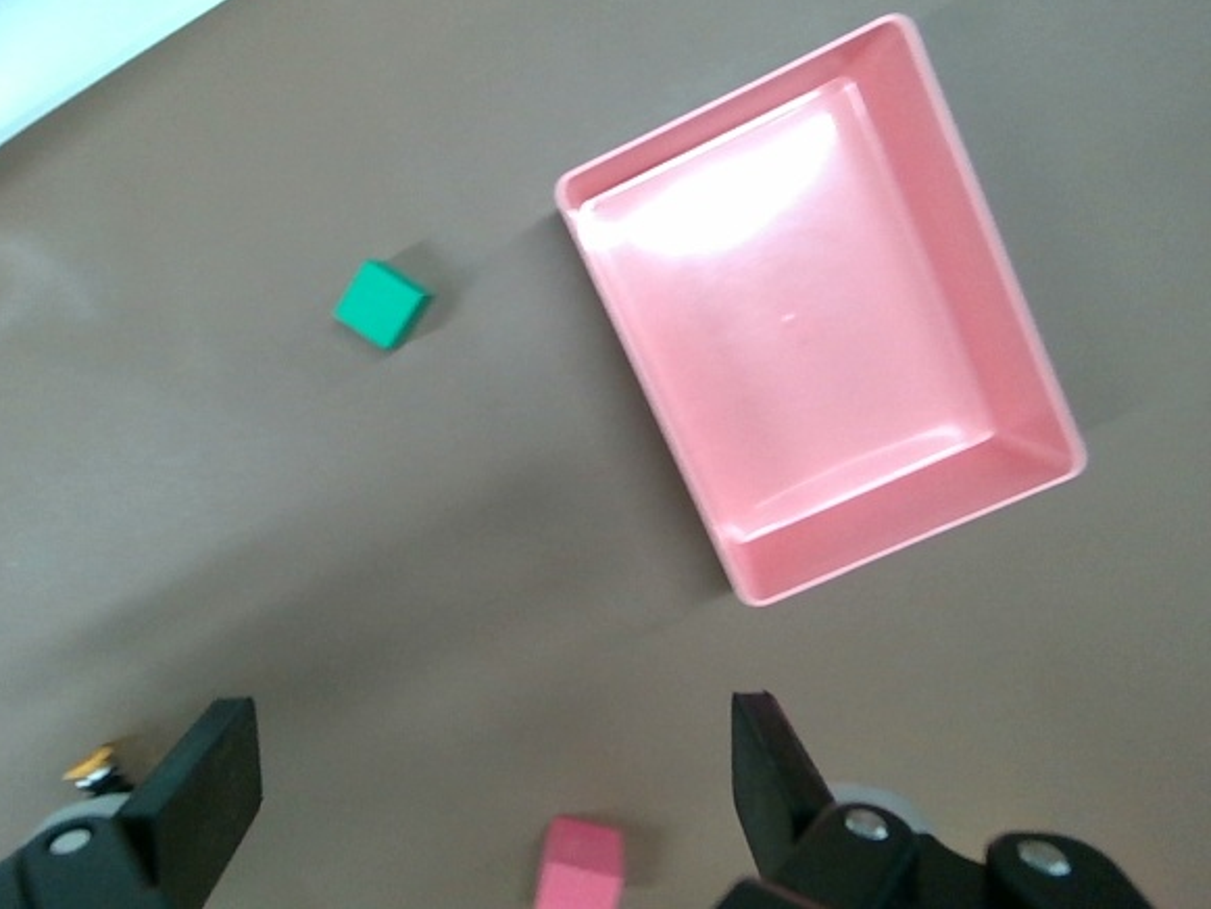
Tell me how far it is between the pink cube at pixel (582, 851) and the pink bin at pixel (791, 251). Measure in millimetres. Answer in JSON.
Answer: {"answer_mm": 511}
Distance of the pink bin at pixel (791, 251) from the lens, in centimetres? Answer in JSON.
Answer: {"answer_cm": 60.6}
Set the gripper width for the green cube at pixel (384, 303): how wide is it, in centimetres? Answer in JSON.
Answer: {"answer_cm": 5.3}
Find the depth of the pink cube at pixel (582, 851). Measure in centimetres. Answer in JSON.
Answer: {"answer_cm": 66.2}
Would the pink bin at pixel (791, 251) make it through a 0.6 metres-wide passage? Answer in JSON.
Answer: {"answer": true}
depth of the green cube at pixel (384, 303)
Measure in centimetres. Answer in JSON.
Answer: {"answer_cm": 59.3}
